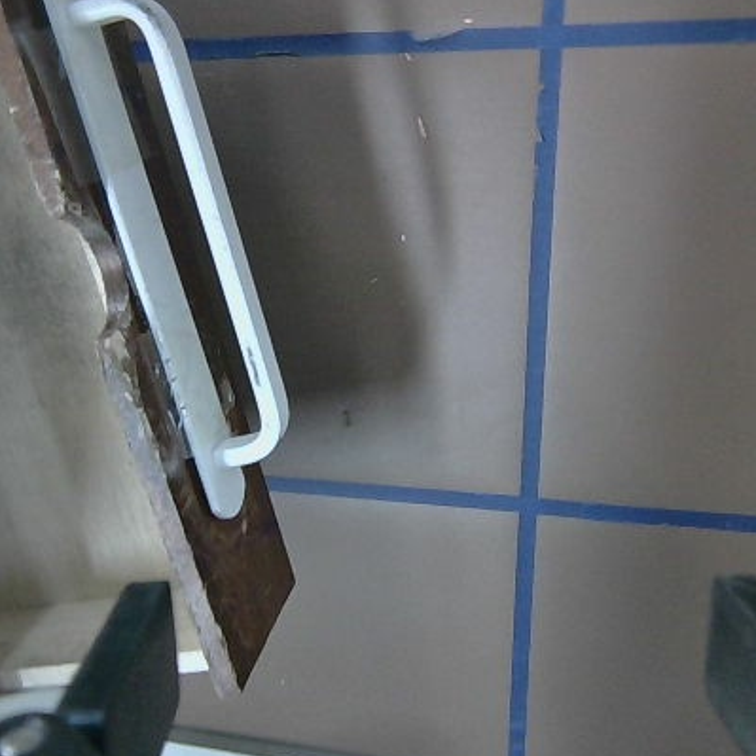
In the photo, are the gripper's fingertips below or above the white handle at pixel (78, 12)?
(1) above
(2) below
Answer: (2)
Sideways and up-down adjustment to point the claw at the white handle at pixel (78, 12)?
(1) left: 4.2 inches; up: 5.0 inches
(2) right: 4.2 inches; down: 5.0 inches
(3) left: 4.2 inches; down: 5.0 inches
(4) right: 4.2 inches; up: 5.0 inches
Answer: (1)
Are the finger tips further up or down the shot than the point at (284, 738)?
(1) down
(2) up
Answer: (2)
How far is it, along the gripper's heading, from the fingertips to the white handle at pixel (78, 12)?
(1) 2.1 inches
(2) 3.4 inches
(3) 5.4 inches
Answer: (3)
